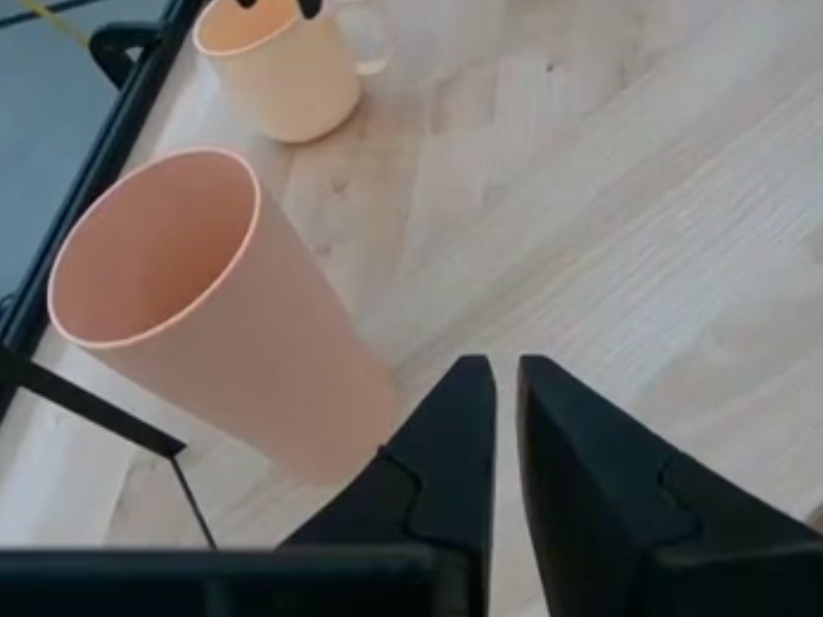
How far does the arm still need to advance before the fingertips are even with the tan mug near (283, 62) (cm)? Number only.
38.3
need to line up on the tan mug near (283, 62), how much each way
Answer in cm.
left by 10.4, up by 0.9
